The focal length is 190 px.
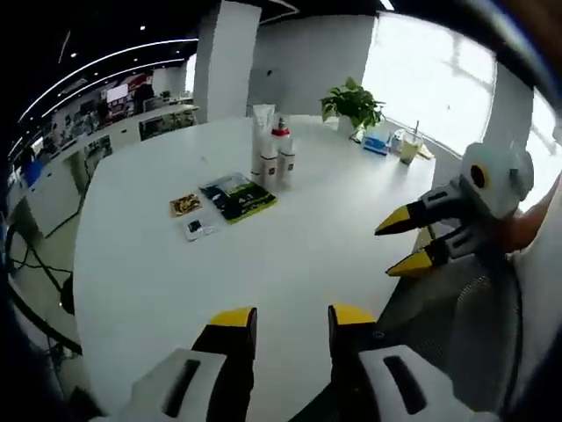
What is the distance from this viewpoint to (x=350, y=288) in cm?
24.0

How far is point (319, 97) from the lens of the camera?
86.63 inches

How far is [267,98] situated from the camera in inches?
105.01

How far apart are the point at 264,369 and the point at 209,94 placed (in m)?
2.738

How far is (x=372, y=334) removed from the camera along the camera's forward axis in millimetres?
65

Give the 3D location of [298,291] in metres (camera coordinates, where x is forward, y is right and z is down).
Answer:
(0.231, 0.012, 0.089)

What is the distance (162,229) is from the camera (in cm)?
27.5

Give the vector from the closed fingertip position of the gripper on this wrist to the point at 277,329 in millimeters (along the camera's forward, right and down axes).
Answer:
(65, -11, 72)

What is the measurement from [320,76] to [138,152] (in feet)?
8.332

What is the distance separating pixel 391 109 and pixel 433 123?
566mm

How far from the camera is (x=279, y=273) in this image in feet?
0.817

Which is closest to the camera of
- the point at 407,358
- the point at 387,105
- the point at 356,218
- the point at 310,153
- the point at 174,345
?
the point at 407,358

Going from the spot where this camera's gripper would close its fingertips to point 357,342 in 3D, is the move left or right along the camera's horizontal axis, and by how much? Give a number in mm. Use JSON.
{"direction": "right", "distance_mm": 30}

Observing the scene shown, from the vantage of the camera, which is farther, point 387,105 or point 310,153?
point 387,105

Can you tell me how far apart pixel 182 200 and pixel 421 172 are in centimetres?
100.7

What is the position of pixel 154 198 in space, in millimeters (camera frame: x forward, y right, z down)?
(336, -302, -55)

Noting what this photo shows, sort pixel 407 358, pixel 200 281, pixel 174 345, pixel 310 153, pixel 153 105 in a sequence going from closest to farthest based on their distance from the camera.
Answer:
pixel 407 358, pixel 174 345, pixel 200 281, pixel 310 153, pixel 153 105

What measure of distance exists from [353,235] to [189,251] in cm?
28.0

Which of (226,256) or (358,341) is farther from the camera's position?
(226,256)

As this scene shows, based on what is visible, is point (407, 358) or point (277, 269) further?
point (277, 269)

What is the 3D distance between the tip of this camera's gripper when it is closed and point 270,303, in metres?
0.103

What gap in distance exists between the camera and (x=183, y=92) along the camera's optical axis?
382.6cm

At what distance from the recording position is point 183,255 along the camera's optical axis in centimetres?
24.5

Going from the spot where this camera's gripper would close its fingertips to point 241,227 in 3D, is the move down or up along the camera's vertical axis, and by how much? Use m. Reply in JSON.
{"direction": "up", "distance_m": 0.043}

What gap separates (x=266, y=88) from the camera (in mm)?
2557

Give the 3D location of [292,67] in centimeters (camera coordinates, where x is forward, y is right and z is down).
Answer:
(212.1, 5.5, -239.4)

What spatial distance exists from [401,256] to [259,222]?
27.0cm
